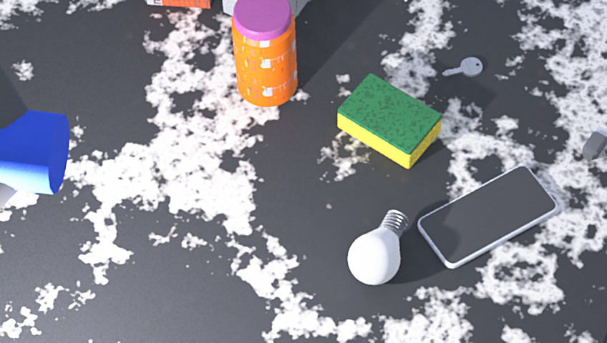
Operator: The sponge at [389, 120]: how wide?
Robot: About 0.07 meters across.
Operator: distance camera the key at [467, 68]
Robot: Roughly 2.08 meters.
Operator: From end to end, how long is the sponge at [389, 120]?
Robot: Looks like 0.11 meters.
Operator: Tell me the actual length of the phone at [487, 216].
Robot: About 0.15 meters.
